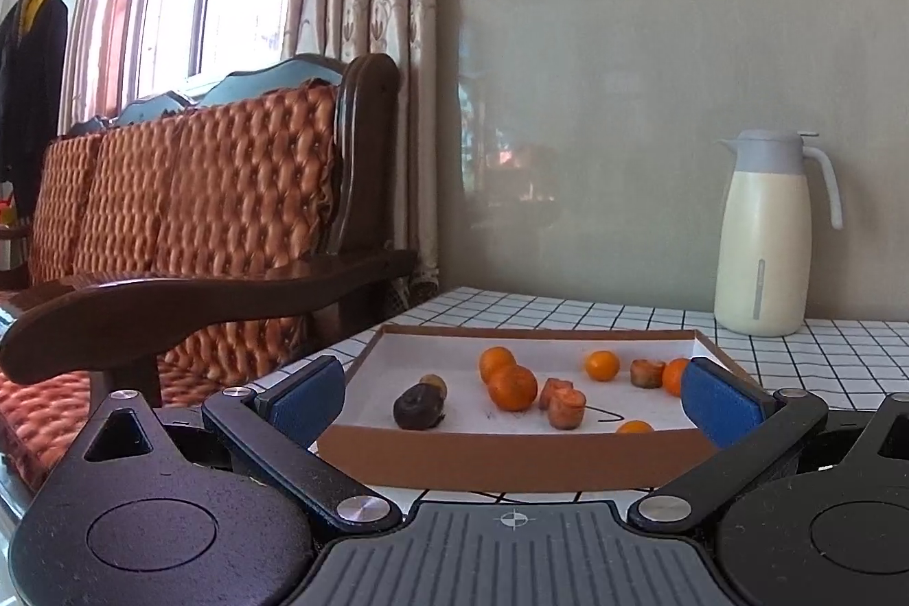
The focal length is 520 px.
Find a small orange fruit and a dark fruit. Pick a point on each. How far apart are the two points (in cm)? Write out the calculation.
Small orange fruit: pixel (513, 387), depth ≈ 42.4 cm
Dark fruit: pixel (417, 409), depth ≈ 38.4 cm
Gap across the image ≈ 7.5 cm
Depth gap = 42.4 - 38.4 = 4.0 cm
Distance = sqrt(gap across the image^2 + depth gap^2) = sqrt(7.5^2 + 4.0^2) = 8.5 cm
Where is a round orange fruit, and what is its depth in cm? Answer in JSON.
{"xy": [498, 356], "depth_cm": 46.6}
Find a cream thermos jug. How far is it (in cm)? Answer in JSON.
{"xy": [764, 263], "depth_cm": 60.7}
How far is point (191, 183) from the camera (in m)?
0.894
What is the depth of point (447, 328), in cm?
51.2
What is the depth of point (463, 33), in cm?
88.3
